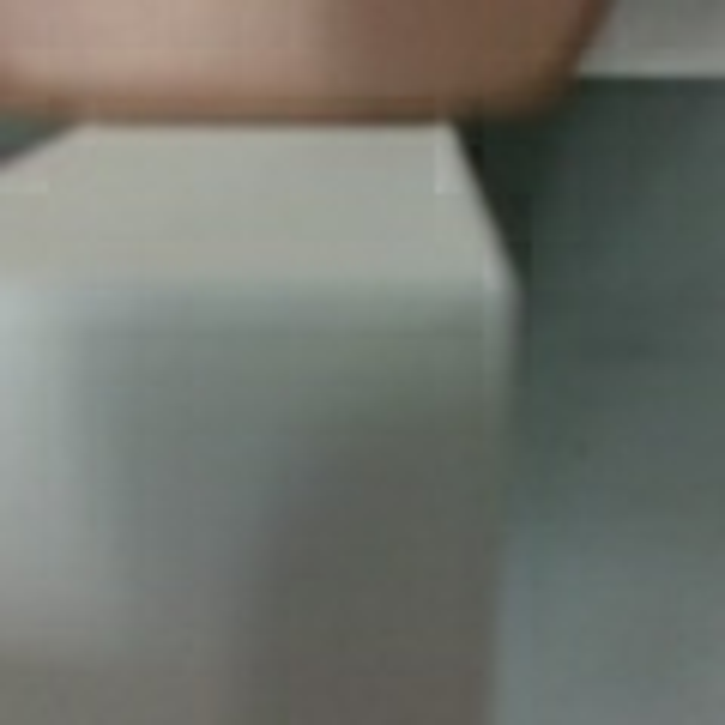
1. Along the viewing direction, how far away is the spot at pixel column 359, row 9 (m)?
roughly 0.044 meters
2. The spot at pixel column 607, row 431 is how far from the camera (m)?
roughly 0.111 meters
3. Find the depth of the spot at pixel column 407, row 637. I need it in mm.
roughly 28 millimeters
